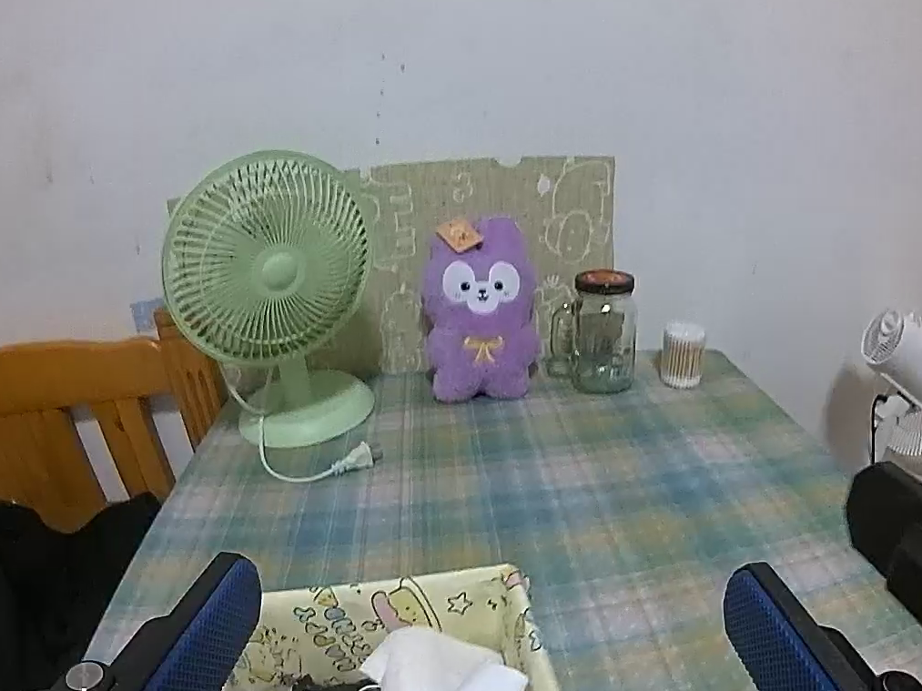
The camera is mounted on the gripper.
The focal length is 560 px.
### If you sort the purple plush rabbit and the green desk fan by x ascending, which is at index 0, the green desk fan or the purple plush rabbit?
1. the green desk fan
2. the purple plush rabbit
1. the green desk fan

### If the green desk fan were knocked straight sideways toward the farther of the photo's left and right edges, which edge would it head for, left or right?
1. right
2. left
1. right

